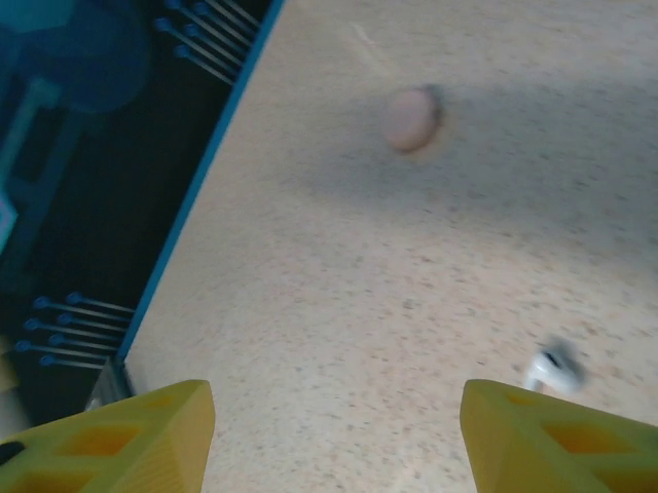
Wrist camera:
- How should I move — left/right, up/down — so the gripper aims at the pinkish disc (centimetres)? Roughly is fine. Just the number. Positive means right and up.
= (6, 2)
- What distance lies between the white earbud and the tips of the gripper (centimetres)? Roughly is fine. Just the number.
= 14
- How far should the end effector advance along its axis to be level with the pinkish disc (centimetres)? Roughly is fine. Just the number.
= 25
